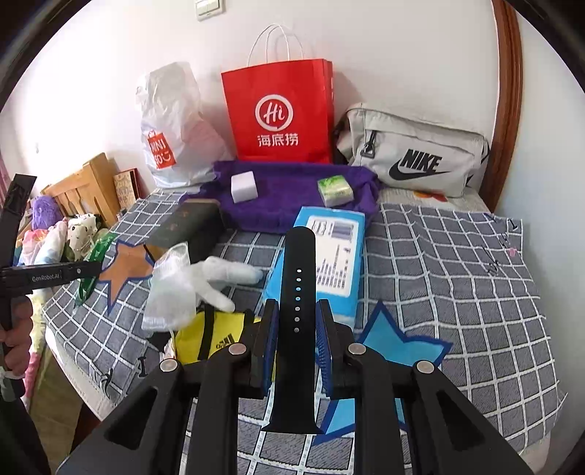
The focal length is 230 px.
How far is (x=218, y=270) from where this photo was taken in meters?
0.253

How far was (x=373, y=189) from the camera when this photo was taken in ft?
1.304

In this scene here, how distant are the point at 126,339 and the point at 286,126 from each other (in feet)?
1.616

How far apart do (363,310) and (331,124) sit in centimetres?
41.9

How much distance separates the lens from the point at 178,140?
1.342 feet

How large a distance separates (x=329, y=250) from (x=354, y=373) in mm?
181

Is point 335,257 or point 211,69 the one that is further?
point 211,69

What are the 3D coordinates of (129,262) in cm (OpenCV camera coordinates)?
(-31.2, 2.6, 33.4)

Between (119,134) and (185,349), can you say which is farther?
(119,134)

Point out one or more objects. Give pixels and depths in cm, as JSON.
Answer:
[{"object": "blue star", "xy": [395, 339], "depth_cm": 21.5}, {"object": "black watch strap", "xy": [298, 292], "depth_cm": 12.5}]

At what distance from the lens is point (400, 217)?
370 mm

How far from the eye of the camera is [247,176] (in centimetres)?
45.7

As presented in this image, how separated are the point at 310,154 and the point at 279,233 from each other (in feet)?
0.754

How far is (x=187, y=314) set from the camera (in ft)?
0.696

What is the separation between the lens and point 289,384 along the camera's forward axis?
9.6 cm

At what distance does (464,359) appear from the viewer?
0.585ft

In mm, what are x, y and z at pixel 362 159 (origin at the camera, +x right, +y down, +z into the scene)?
(141, -193, 445)

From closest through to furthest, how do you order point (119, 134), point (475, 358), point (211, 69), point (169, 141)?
point (475, 358) < point (169, 141) < point (211, 69) < point (119, 134)
